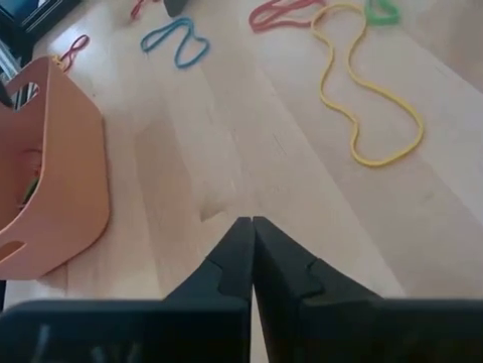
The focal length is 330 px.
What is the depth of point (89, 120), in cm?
33.1
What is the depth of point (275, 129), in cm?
24.3
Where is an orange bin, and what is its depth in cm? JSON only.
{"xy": [27, 236], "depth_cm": 23.5}
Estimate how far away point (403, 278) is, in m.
0.16
